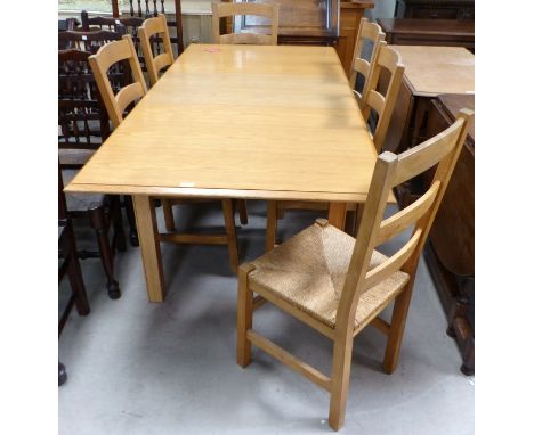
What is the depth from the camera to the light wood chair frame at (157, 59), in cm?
221.7
